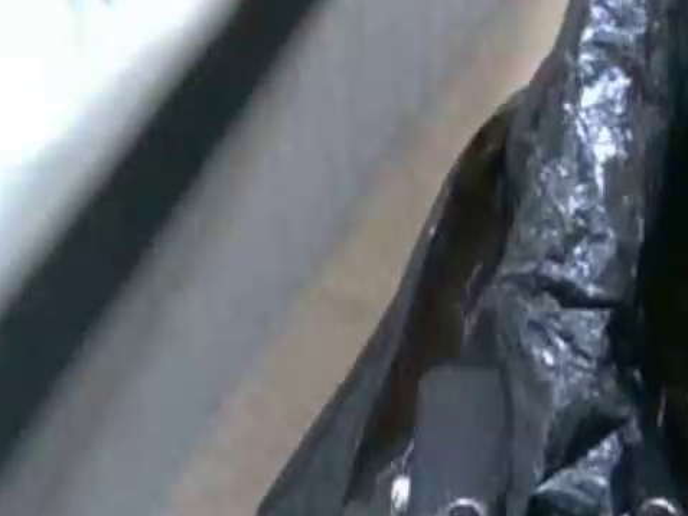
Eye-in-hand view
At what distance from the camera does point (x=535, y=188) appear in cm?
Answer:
11.5 cm
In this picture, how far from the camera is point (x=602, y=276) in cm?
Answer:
10.6 cm
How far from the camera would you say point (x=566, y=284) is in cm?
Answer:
10.6 cm
